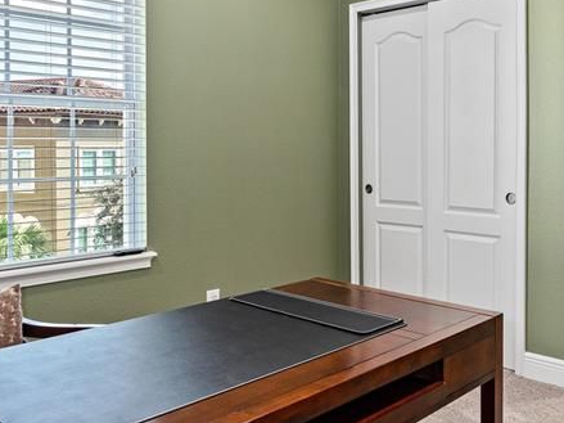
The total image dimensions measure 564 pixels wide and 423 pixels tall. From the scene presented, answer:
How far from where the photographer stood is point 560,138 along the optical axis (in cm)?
311

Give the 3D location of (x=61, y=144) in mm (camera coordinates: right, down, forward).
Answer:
(-988, -323, 3194)

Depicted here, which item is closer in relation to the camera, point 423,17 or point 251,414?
point 251,414

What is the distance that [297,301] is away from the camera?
1974 mm

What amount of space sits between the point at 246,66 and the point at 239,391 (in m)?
2.70

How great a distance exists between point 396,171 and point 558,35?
1335 millimetres

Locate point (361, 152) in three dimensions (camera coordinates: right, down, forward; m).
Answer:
(0.53, -0.39, 4.23)

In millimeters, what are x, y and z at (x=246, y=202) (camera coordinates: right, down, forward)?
(-187, -64, 3832)

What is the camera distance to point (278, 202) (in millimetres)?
4001

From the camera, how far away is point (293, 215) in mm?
4104

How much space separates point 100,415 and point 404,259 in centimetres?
300

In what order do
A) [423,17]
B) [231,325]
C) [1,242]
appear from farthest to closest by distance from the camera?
[423,17] → [1,242] → [231,325]

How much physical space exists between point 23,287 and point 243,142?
1317mm

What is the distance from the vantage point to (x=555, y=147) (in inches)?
124

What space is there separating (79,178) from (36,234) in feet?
1.00

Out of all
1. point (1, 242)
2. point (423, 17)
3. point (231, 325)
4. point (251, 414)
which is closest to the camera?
point (251, 414)

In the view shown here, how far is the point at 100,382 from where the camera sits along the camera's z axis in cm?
141

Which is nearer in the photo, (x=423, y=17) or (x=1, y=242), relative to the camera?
(x=1, y=242)

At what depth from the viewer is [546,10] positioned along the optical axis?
3.09 meters

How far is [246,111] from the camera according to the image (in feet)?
12.4

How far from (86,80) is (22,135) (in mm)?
382

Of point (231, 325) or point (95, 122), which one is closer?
point (231, 325)

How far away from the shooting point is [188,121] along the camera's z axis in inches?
140
